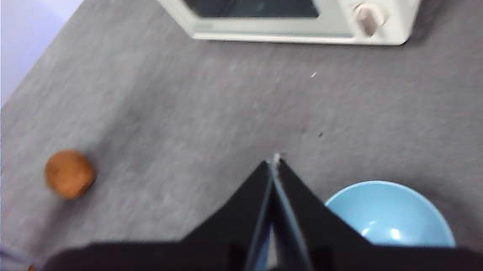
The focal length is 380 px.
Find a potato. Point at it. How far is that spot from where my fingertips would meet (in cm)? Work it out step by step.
Where the fingertips would meet: pixel (275, 168), depth ≈ 13.4 cm
Potato: pixel (70, 175), depth ≈ 54.4 cm
Forward = object depth − fingertip depth = 54.4 − 13.4 = 41.0 cm
Right of the fingertips ≈ -29.4 cm
Down from the fingertips ≈ 8.8 cm
Distance = √(forward² + right² + down²) = √(41.0² + (-29.4)² + 8.8²) = 51.2 cm
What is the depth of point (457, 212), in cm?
35.4
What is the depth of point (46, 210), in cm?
59.6
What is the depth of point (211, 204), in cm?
47.3
